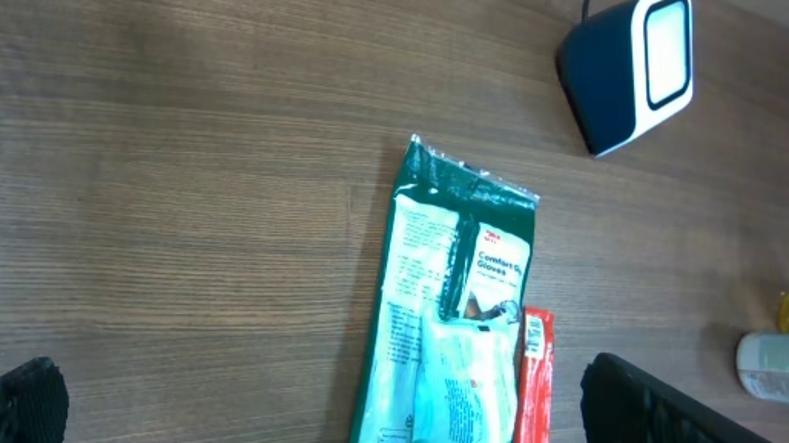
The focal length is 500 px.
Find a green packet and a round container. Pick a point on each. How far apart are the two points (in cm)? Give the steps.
Green packet: at (462, 213), depth ≈ 37.2 cm
Round container: at (775, 360), depth ≈ 47.7 cm
Gap in the image plane ≈ 36.2 cm
Depth gap = 47.7 − 37.2 = 10.5 cm
Distance = √(gap in the image plane² + depth gap²) = √(36.2² + 10.5²) = 37.7 cm
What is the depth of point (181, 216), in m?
0.303
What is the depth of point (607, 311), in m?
0.440
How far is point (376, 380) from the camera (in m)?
0.319
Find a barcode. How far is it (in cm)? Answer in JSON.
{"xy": [533, 322], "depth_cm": 39.4}
